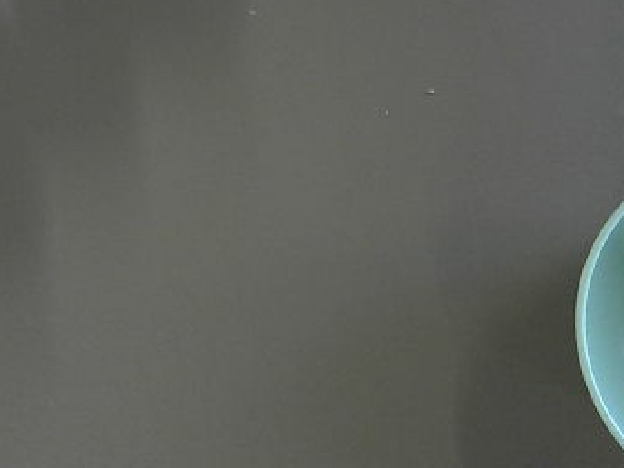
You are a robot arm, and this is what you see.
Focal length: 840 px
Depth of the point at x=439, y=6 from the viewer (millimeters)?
383
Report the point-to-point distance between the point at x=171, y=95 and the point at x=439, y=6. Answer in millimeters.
130
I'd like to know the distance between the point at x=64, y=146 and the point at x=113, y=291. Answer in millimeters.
72
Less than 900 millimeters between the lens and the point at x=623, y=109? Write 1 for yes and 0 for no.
1
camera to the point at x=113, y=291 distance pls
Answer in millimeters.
385
